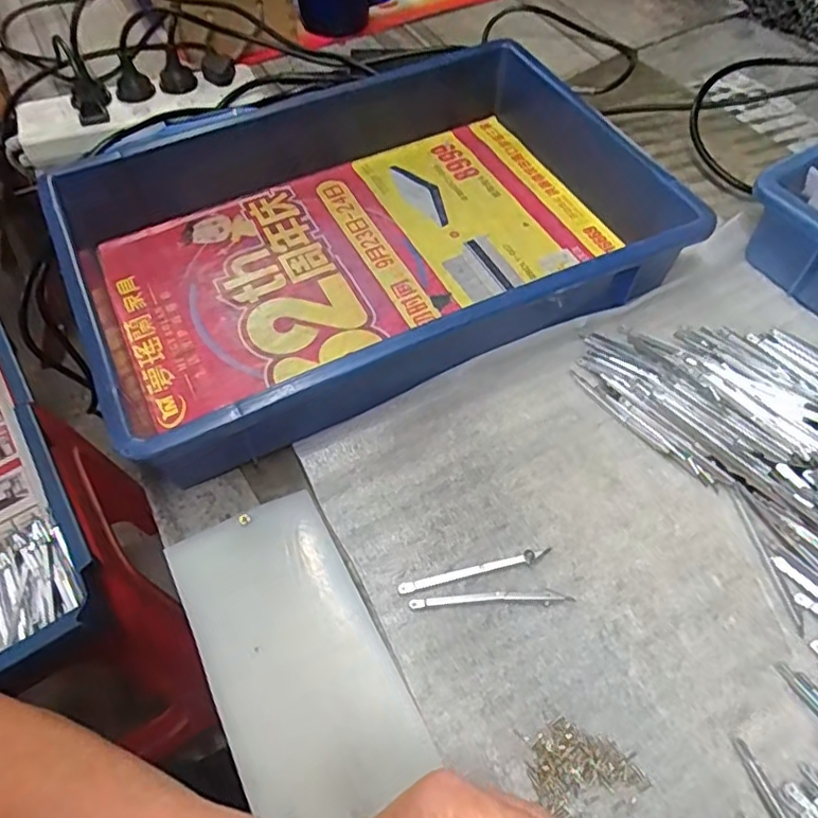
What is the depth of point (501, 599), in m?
0.372
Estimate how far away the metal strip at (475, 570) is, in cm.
38.4
